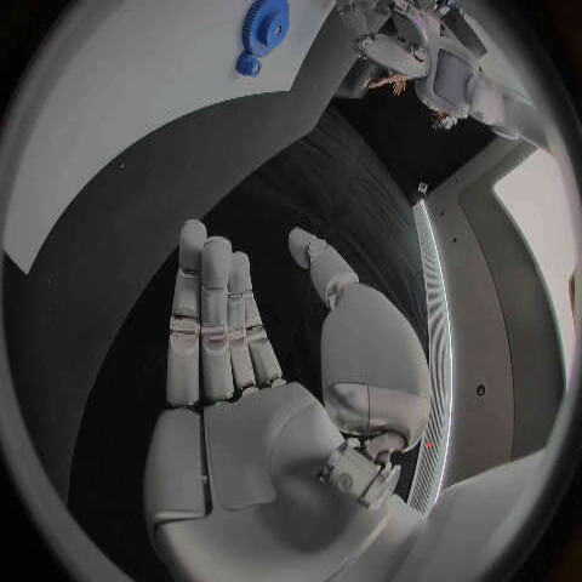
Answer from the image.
the spot at pixel (187, 142) distance from viewpoint	13.3 cm
the spot at pixel (258, 158) or the spot at pixel (167, 249) in front	the spot at pixel (167, 249)
sensor-to-spot at pixel (194, 159) distance	16.4 cm
